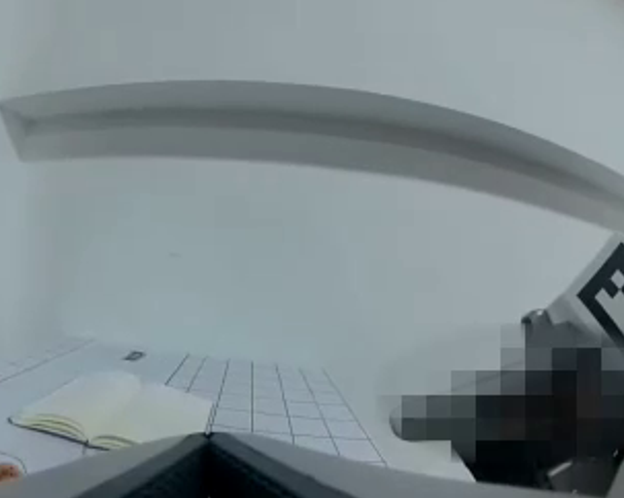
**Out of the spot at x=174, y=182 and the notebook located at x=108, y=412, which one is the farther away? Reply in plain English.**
It's the spot at x=174, y=182.

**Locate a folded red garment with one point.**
I can't tell, because I don't see any folded red garment.

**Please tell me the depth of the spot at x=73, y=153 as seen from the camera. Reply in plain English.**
Somewhere near 75.8 centimetres.

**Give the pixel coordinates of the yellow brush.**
There isn't a yellow brush in this view.

